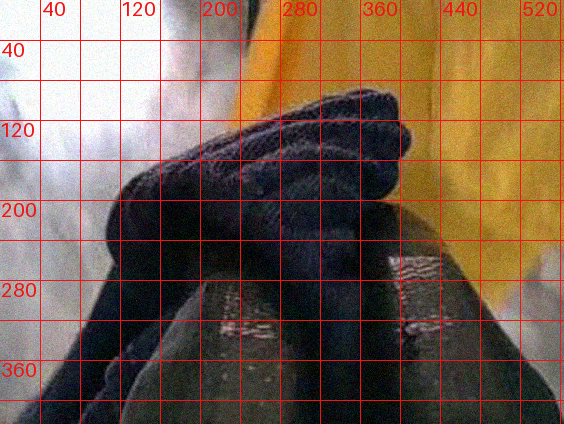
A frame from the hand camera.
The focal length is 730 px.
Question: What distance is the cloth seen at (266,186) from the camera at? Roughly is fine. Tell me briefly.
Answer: Estimated at 8 cm.

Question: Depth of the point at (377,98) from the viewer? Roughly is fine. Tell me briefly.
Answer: Depth: 10 cm.

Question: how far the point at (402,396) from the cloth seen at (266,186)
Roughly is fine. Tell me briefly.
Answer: Estimated: 3 cm.

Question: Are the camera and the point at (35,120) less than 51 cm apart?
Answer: no

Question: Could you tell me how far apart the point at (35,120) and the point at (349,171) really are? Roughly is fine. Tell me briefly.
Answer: Best guess: 121 cm.

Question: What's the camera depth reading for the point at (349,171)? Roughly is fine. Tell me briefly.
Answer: Approximately 8 cm.

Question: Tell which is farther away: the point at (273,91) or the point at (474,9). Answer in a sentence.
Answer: The point at (273,91) is the farther one.

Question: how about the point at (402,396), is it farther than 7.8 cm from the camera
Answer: no

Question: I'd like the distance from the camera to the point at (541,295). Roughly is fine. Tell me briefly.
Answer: Approximately 107 cm.

